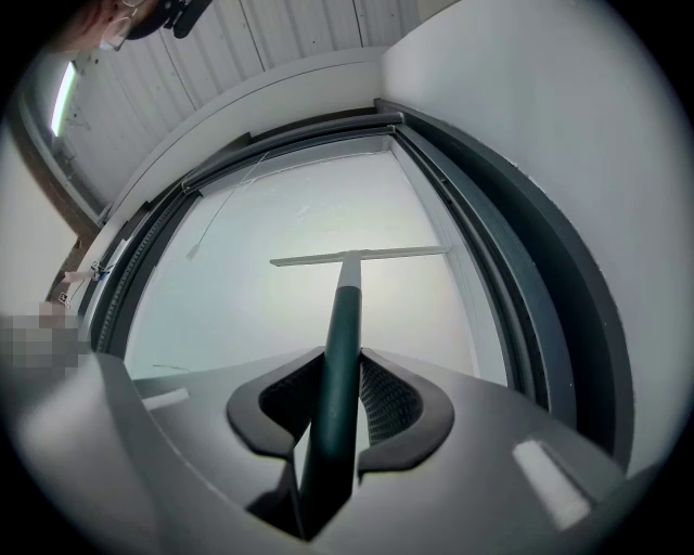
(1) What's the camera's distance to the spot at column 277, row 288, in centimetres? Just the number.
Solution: 22.6
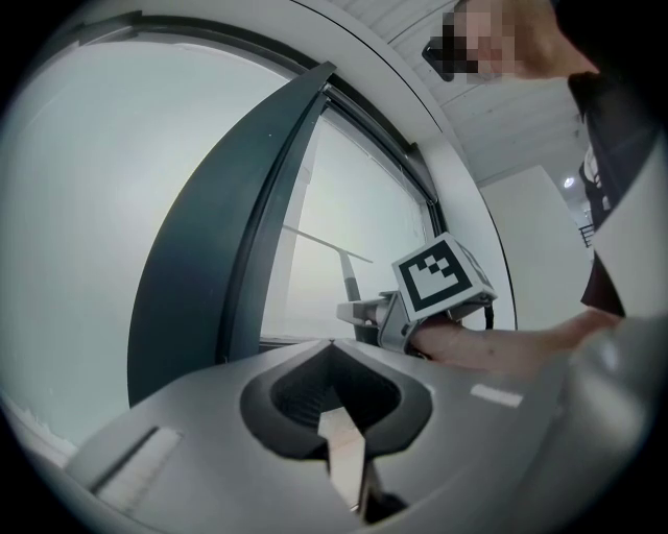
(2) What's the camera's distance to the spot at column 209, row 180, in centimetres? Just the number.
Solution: 11.9
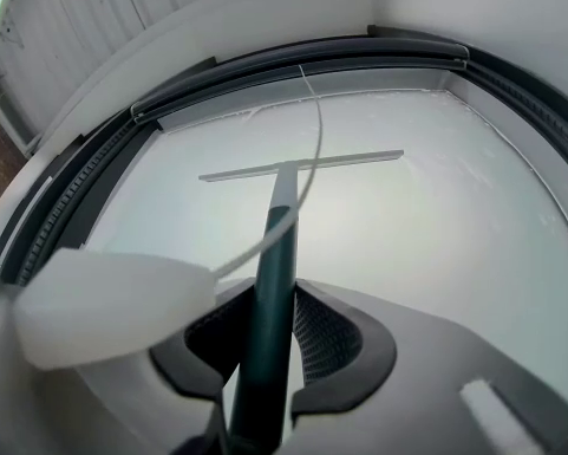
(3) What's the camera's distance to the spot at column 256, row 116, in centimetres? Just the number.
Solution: 31.6
